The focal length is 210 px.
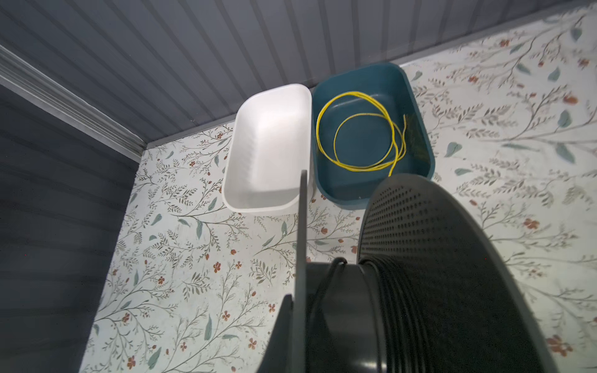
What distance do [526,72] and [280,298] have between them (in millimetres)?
537

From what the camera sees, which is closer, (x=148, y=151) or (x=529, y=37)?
(x=529, y=37)

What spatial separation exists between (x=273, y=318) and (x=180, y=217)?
0.29 meters

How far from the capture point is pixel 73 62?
429mm

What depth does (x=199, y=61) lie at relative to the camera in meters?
0.45

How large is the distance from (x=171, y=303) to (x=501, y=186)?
570 mm

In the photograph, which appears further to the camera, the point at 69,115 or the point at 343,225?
the point at 69,115

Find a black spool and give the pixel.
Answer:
[452,258]

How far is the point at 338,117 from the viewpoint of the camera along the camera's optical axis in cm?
42.9

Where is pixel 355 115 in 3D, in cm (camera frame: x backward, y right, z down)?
(-41.6, 11.3, -13.3)

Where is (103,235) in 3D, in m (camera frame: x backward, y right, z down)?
(-0.521, -0.486, 0.112)

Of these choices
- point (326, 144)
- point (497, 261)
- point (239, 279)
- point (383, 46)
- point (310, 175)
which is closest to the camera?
point (497, 261)

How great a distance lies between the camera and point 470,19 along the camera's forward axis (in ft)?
1.36

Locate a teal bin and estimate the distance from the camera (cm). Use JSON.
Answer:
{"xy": [413, 108], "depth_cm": 32.1}

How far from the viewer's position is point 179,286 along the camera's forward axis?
39.7 cm

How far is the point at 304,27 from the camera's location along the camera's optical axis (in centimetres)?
40.7

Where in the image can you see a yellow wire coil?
(355, 129)

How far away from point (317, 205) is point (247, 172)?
0.539ft

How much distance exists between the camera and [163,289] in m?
0.41

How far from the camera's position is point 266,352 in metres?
0.06
